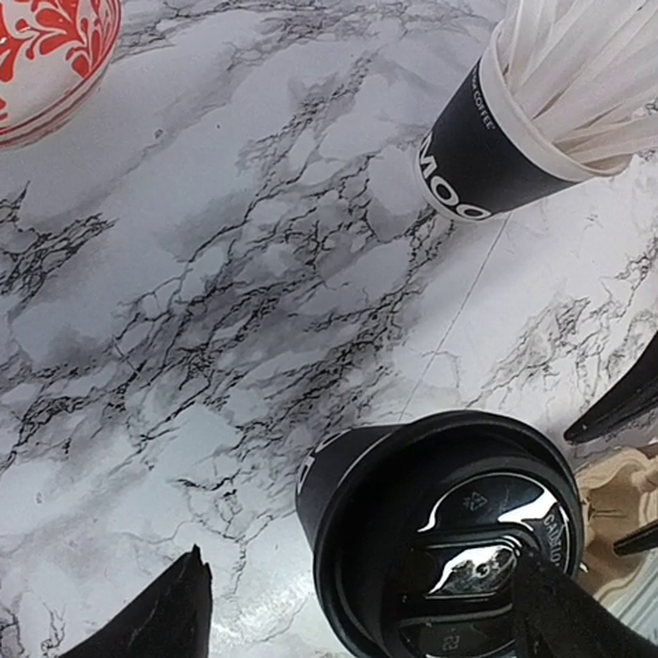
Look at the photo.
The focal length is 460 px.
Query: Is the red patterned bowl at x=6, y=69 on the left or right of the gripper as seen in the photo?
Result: Left
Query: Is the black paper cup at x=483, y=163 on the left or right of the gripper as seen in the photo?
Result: Right
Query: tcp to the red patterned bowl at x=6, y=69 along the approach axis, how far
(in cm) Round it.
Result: 16 cm
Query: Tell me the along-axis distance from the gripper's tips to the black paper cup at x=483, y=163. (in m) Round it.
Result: 0.16 m
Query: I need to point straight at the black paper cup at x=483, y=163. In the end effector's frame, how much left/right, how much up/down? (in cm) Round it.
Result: Right 6 cm, up 8 cm
